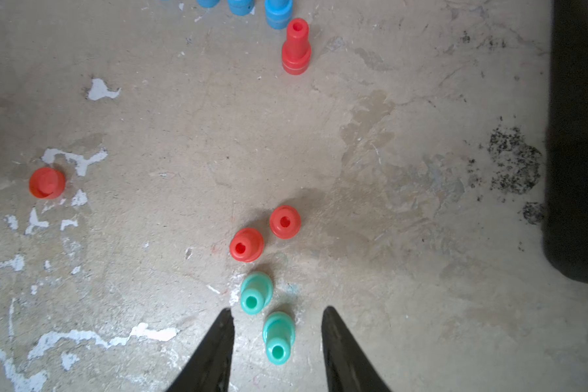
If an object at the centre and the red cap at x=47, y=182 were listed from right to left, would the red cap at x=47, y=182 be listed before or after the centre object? After
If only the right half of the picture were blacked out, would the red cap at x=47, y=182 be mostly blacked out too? No
